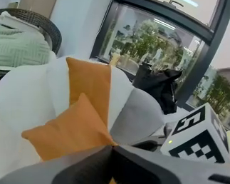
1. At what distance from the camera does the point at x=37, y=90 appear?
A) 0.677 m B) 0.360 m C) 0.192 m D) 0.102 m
B
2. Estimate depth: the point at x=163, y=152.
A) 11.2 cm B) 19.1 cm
A
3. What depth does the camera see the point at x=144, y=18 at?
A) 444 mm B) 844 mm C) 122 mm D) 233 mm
B
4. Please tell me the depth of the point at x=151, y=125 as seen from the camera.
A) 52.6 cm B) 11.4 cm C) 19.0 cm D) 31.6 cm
A
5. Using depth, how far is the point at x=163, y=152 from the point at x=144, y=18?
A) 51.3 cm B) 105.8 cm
B
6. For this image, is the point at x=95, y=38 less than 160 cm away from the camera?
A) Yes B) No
A
